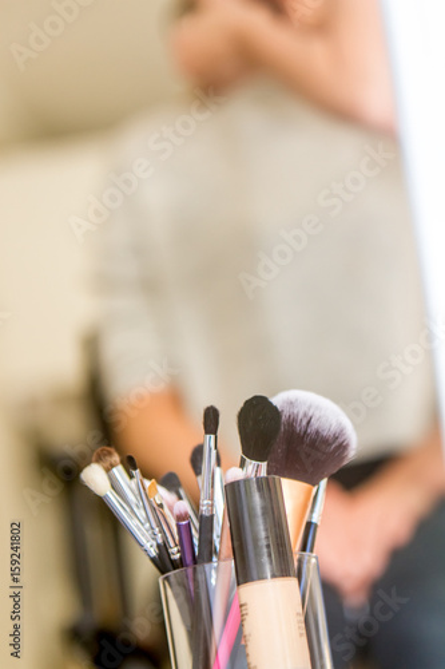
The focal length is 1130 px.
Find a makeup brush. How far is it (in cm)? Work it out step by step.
Position in the image: (308, 450)
Opposite edges: (293, 547), (317, 395)
Span in the image = sqrt((317 - 293)^2 + (547 - 395)^2) = 154 px
Real span: about 7.4 cm
Depth = focal length * real span / span in the image = 1130 * 7.4 / 154 = 54.3 cm
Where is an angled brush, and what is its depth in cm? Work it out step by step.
Position in the image: (257, 434)
Opposite edges: (253, 475), (261, 395)
Span in the image = sqrt((261 - 253)^2 + (475 - 395)^2) = 80 px
Real span: about 3.7 cm
Depth = focal length * real span / span in the image = 1130 * 3.7 / 80 = 52.3 cm
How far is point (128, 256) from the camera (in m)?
0.788
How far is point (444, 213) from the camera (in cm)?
78.1
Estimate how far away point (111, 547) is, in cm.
69.1
